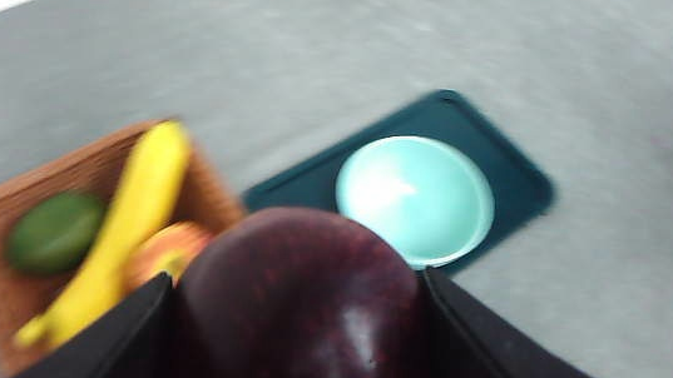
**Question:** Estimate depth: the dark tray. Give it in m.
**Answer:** Roughly 0.550m

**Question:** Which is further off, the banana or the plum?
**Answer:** The banana

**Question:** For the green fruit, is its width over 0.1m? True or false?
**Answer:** False

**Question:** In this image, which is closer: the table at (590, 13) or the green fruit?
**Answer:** The green fruit

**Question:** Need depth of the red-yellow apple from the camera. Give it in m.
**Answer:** Roughly 0.411m

